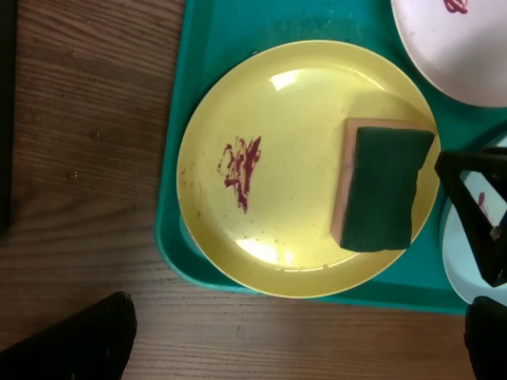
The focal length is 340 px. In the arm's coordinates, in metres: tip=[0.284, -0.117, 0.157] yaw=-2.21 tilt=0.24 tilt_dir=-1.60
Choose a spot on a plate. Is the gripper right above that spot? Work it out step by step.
Plate: pixel (261, 147)
Spot straight below the gripper: (255, 167)
Gap right in the picture ≈ 0.004 m
Gap up in the picture ≈ 0.014 m
Picture right, in the arm's axes = (cos(yaw), sin(yaw)) = (cos(-2.21), sin(-2.21)) = (-0.597, -0.803)
Picture up, in the arm's axes = (-sin(yaw), cos(yaw)) = (0.803, -0.597)
Move = gap right * picture right + gap up * picture up = 0.004 * (-0.597, -0.803) + 0.014 * (0.803, -0.597) = (0.009, -0.012) m
Goal = tip + move = (0.284, -0.117) + (0.009, -0.012) = (0.293, -0.129) m
Distance to move = sqrt(0.009^2 + (-0.012)^2) = 0.015 m
Lined up (within 0.02 m)? 0.015 < 0.02, so yes
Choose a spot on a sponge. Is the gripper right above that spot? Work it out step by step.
Sponge: pixel (388, 144)
Spot straight below the gripper: (255, 167)
Gap right in the picture ≈ 0.084 m
Gap up in the picture ≈ 0.020 m
Picture right, in the arm's axes = (cos(yaw), sin(yaw)) = (cos(-2.21), sin(-2.21)) = (-0.597, -0.803)
Picture up, in the arm's axes = (-sin(yaw), cos(yaw)) = (0.803, -0.597)
Move = gap right * picture right + gap up * picture up = 0.084 * (-0.597, -0.803) + 0.020 * (0.803, -0.597) = (-0.034, -0.079) m
Goal = tip + move = (0.284, -0.117) + (-0.034, -0.079) = (0.250, -0.196) m
Distance to move = sqrt((-0.034)^2 + (-0.079)^2) = 0.086 m
Lined up (within 0.02 m)? 0.086 >= 0.02, so no
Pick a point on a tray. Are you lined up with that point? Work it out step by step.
Tray: pixel (232, 27)
Spot straight below the gripper: (255, 167)
Gap right in the picture ≈ -0.012 m
Gap up in the picture ≈ 0.091 m
Picture right, in the arm's axes = (cos(yaw), sin(yaw)) = (cos(-2.21), sin(-2.21)) = (-0.597, -0.803)
Picture up, in the arm's axes = (-sin(yaw), cos(yaw)) = (0.803, -0.597)
Move = gap right * picture right + gap up * picture up = -0.012 * (-0.597, -0.803) + 0.091 * (0.803, -0.597) = (0.080, -0.045) m
Goal = tip + move = (0.284, -0.117) + (0.080, -0.045) = (0.364, -0.162) m
Distance to move = sqrt(0.080^2 + (-0.045)^2) = 0.092 m
Lined up (within 0.02 m)? 0.092 >= 0.02, so no
